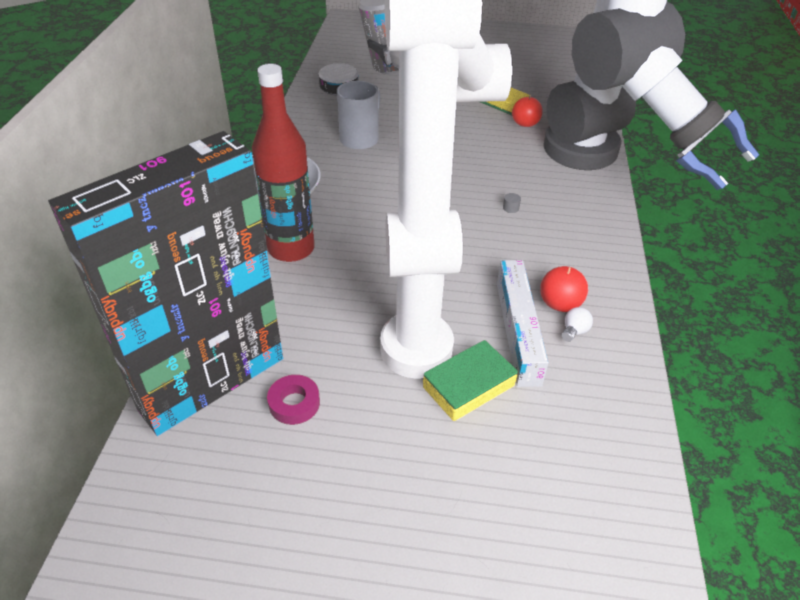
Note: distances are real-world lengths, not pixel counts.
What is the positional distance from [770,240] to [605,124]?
1262mm

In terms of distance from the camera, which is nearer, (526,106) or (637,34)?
(637,34)

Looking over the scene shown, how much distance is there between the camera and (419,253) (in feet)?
2.525

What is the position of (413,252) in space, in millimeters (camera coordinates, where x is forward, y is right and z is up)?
(768, 15, 54)

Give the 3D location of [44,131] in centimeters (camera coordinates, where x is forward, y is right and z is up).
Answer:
(118.9, -62.1, 29.4)

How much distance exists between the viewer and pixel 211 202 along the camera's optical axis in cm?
69.8

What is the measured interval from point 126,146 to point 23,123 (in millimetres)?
349

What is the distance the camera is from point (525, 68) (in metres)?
1.554

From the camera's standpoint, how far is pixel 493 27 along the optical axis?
1709mm

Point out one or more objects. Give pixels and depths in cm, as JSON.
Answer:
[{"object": "box", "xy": [177, 275], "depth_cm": 72.0}, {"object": "sponge", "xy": [469, 379], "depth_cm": 87.2}]

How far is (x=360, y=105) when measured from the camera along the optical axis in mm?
1239

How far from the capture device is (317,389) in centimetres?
87.1

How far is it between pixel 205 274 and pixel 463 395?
345 mm

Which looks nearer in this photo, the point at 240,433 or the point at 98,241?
the point at 98,241

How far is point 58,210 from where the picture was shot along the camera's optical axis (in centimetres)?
62.0

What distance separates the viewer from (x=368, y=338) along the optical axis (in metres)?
0.960

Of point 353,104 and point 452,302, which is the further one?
point 353,104

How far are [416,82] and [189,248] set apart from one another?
0.944 ft
